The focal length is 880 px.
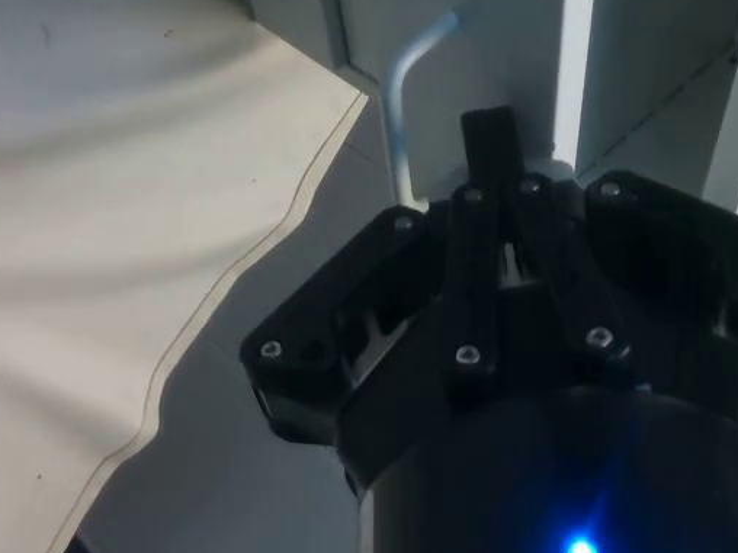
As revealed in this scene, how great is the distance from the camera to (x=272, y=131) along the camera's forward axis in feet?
2.127

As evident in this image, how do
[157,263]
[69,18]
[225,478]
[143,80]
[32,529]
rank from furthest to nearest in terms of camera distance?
[225,478], [32,529], [157,263], [143,80], [69,18]

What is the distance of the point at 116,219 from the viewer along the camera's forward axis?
0.592 m

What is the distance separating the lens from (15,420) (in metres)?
0.629

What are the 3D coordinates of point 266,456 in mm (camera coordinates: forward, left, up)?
(1386, 160, -282)

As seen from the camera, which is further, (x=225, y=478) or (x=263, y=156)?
(x=225, y=478)

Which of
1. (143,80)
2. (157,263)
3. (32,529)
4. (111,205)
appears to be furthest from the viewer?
(32,529)

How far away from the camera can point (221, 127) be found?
0.609 metres

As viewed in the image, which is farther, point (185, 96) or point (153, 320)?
point (153, 320)

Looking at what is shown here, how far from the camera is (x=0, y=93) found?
48.3 centimetres

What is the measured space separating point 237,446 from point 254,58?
932mm

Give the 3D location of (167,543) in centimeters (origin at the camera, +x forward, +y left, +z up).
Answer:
(143.6, 32.4, -43.1)

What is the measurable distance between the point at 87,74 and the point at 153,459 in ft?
3.571

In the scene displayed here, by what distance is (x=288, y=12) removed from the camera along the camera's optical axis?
52.1 cm

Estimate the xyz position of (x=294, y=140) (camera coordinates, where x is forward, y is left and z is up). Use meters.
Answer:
(0.670, 0.057, 0.104)

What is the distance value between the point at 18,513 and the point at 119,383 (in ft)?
0.419

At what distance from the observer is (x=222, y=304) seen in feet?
4.940

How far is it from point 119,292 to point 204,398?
87.2 centimetres

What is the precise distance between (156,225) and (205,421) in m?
0.895

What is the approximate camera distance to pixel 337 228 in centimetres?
144.2

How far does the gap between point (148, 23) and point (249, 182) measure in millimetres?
163

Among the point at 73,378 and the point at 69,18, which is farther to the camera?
the point at 73,378

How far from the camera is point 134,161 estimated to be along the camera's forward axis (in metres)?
0.574
